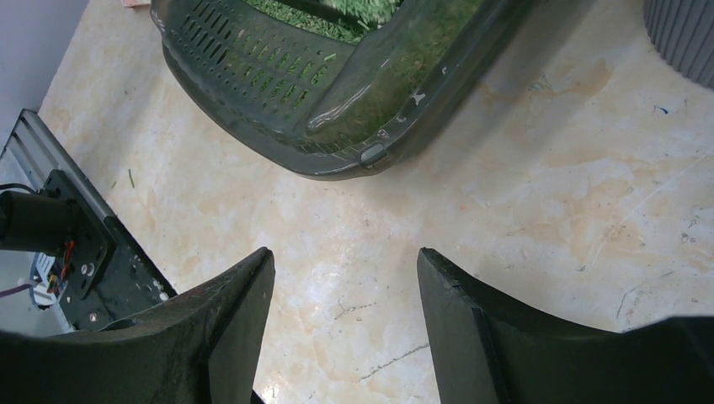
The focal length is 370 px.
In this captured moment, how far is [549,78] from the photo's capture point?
200mm

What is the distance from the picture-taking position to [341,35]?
0.188m

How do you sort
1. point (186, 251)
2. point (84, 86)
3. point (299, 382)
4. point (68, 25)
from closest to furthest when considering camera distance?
point (299, 382)
point (186, 251)
point (84, 86)
point (68, 25)

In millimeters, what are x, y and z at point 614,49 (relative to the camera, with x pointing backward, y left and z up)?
(-187, -134, 81)

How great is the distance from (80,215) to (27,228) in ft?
0.153

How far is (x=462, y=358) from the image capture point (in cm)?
9.2

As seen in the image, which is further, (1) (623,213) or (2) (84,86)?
(2) (84,86)

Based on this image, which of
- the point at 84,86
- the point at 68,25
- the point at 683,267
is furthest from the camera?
the point at 68,25

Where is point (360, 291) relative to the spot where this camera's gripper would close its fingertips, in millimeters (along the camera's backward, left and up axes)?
(-84, -6, -35)

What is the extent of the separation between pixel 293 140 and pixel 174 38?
145 millimetres

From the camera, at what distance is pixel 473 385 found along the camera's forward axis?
0.277 ft

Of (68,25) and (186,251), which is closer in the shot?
(186,251)

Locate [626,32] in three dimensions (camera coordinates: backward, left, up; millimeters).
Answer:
(-186, -139, 89)

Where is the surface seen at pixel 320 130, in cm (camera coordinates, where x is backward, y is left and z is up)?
(-17.1, 1.7, 3.5)

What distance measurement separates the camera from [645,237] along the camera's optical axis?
166mm

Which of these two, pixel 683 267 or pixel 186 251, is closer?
pixel 683 267

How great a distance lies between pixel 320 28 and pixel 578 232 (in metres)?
0.171

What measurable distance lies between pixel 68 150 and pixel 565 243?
1.903 ft

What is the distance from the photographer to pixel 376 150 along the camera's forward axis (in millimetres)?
173

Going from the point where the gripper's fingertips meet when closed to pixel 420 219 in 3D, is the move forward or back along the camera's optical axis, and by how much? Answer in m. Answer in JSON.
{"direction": "forward", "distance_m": 0.073}

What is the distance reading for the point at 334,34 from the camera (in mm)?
190

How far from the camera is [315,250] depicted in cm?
25.5

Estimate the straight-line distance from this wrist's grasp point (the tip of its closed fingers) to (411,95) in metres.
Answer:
0.078

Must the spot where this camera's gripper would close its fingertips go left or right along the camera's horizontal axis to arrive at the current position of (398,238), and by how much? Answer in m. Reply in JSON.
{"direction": "right", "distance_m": 0.030}

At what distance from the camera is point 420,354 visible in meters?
0.207

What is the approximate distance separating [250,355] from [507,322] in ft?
0.259

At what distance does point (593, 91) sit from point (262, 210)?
23.1 cm
